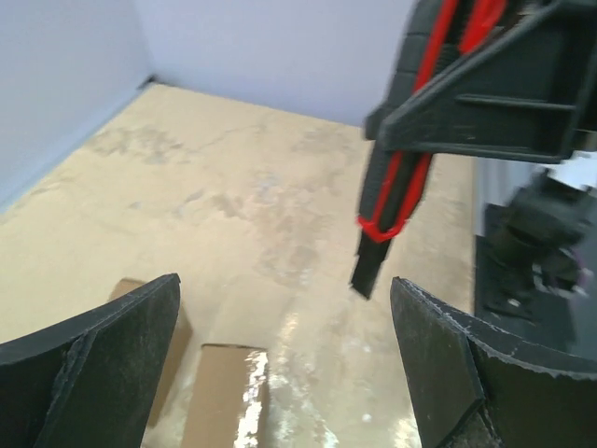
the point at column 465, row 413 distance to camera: 8.3 cm
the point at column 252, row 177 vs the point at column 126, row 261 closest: the point at column 126, row 261
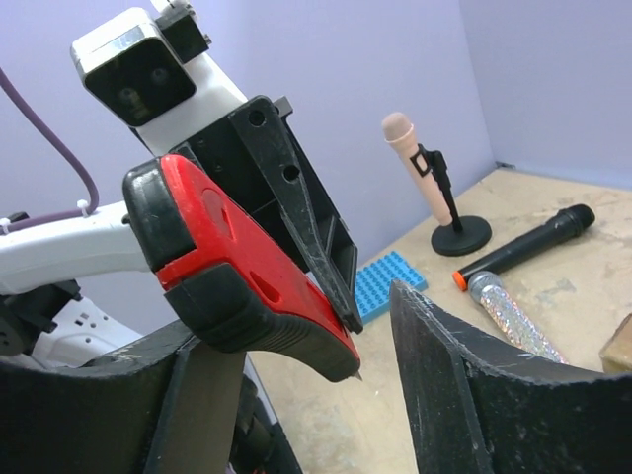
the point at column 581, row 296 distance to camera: 53.8 cm
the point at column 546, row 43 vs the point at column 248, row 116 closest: the point at column 248, row 116
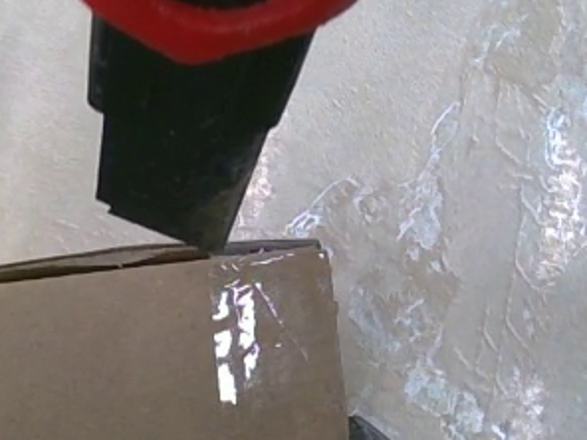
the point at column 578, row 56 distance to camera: 24.0 cm
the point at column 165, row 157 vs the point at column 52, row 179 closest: the point at column 165, row 157
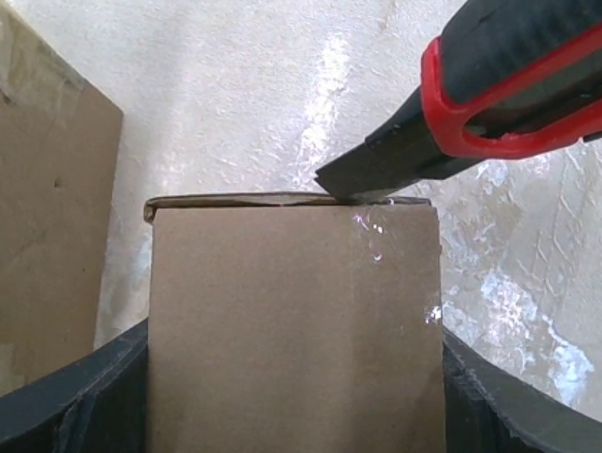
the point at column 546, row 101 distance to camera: 7.1 cm
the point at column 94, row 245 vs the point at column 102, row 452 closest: the point at column 102, row 452
